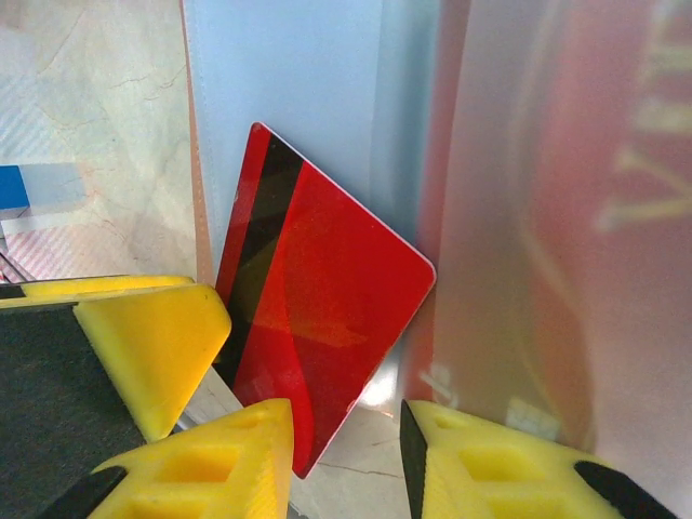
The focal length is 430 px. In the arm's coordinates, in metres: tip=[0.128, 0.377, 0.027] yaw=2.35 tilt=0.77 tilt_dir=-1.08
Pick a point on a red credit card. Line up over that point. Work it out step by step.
Red credit card: at (320, 287)
Where the gripper would land: (395, 389)
Error right in the image ≈ -0.014 m
Error up in the image ≈ 0.027 m
Image right, in the arm's axes = (cos(yaw), sin(yaw)) = (cos(2.35), sin(2.35)) = (-0.703, 0.711)
Image up, in the arm's axes = (-sin(yaw), cos(yaw)) = (-0.711, -0.703)
Move = error right × image right + error up × image up = -0.014 × (-0.703, 0.711) + 0.027 × (-0.711, -0.703) = (-0.009, -0.029) m
New position = tip + move = (0.128, 0.377) + (-0.009, -0.029) = (0.119, 0.348) m
Length of the move = √((-0.009)² + (-0.029)²) = 0.030 m
Already lined up (within 0.02 m)? 0.030 ≥ 0.02, so no
